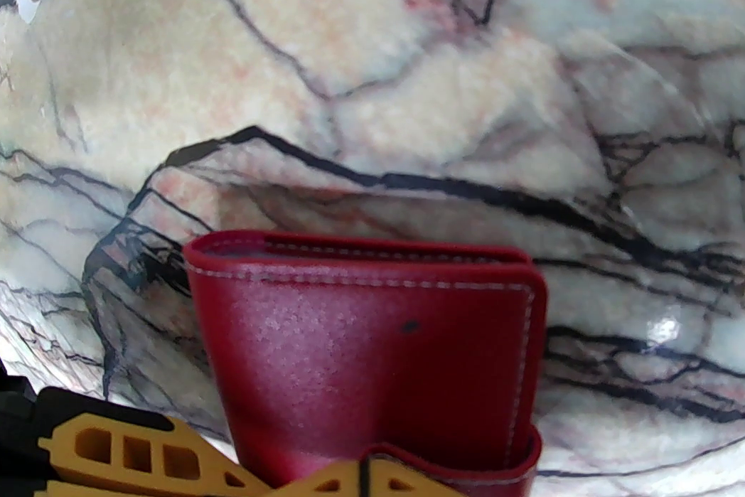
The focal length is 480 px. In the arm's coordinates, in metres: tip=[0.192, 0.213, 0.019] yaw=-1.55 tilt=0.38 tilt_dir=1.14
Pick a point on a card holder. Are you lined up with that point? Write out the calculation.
Card holder: at (377, 351)
Where the gripper would land: (381, 437)
Error right in the picture ≈ -0.002 m
Error up in the picture ≈ 0.022 m
Picture right, in the arm's axes = (cos(yaw), sin(yaw)) = (cos(-1.55), sin(-1.55)) = (0.021, -1.000)
Picture up, in the arm's axes = (-sin(yaw), cos(yaw)) = (1.000, 0.021)
Move = error right · picture right + error up · picture up = -0.002 · (0.021, -1.000) + 0.022 · (1.000, 0.021) = (0.022, 0.002) m
Target = tip + move = (0.192, 0.213) + (0.022, 0.002) = (0.214, 0.215) m
Distance to move = √(0.022² + 0.002²) = 0.022 m
Lined up (within 0.02 m)? 0.022 ≥ 0.02, so no
